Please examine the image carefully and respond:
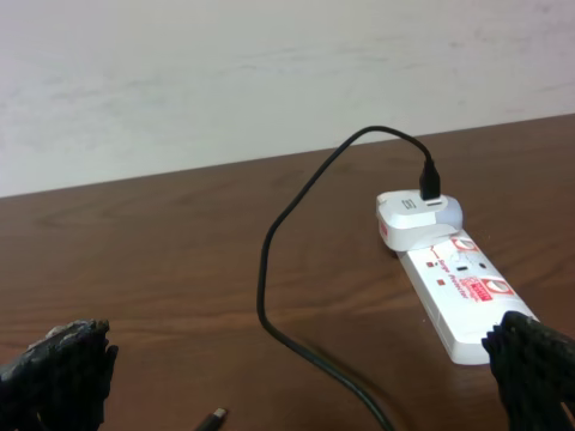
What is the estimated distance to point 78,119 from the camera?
566 mm

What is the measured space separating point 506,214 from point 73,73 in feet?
1.88

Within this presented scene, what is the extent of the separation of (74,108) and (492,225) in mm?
564

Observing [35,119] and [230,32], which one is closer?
[230,32]

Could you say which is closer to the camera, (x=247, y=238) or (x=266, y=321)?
(x=266, y=321)

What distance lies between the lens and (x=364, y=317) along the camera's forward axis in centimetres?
30.9

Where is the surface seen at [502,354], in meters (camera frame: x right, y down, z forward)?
(0.053, 0.034, 0.094)

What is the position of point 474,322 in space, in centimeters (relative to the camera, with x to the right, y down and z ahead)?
(12.6, 7.2, 25.8)

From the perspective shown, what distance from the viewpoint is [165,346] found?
12.48 inches

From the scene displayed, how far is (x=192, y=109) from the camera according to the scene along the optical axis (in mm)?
567

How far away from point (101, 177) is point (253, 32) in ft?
1.07

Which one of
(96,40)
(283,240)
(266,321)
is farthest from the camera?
(96,40)

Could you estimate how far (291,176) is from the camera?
0.54 metres

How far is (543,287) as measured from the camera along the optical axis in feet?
1.01

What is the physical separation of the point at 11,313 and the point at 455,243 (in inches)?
16.81

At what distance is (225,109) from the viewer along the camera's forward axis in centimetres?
56.9

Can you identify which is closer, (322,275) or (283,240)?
(322,275)

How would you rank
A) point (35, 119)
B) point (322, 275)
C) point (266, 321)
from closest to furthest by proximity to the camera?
point (266, 321)
point (322, 275)
point (35, 119)

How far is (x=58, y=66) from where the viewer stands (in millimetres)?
527

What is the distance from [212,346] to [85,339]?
0.775 ft

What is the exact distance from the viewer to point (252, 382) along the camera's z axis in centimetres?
27.6

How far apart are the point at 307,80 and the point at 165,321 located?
381 mm

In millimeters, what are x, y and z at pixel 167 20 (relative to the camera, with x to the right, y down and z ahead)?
(-158, -255, 506)
